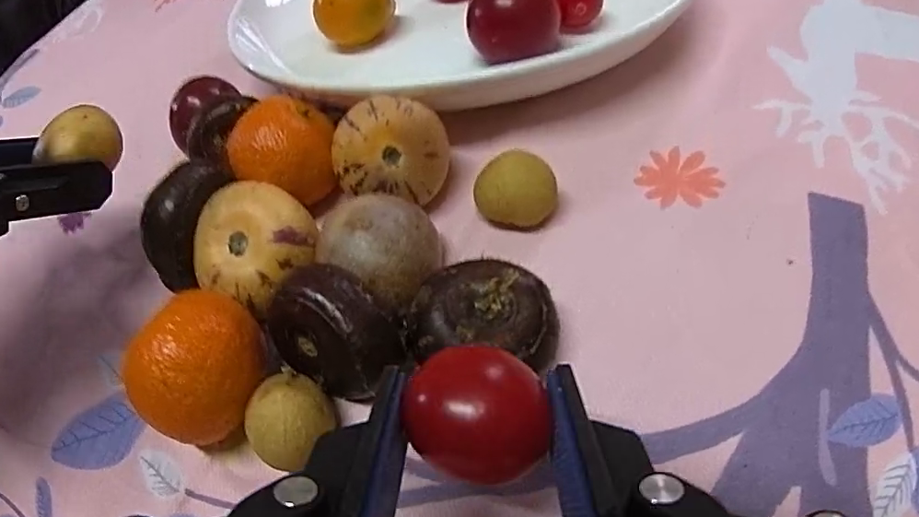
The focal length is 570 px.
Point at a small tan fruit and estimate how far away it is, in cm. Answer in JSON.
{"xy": [81, 135], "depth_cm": 16.7}
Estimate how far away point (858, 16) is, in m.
0.250
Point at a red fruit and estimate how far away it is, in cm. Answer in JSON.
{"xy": [511, 15], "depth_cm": 22.0}
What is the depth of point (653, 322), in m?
0.166
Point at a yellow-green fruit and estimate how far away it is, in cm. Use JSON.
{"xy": [516, 190], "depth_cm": 18.6}
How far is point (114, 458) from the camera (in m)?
0.157
